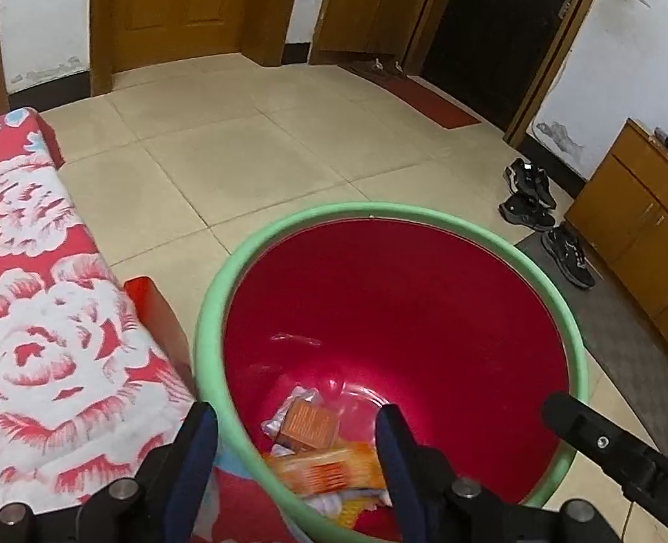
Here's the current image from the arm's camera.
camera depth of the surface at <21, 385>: 11.7 cm
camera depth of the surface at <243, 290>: 23.4 cm
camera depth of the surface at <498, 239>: 28.5 cm
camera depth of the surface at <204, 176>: 112.0 cm
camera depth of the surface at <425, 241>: 30.9 cm
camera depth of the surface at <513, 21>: 182.1 cm
